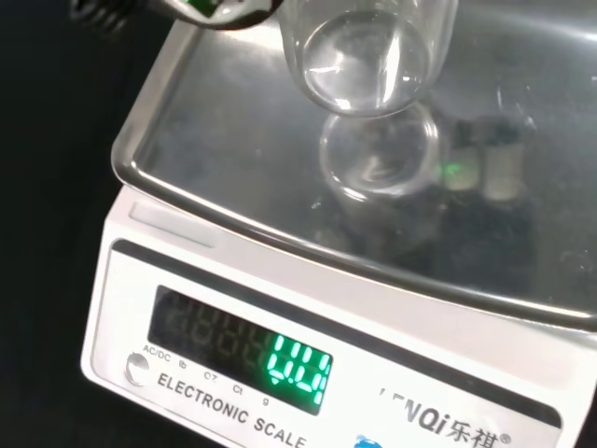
Estimate how far the pan @ (232, 140) lies from pixel (109, 284) in the physical scene.

8.5 cm.

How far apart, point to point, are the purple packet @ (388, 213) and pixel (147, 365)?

Purple packet not visible.

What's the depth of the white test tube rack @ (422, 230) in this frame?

Not in this picture.

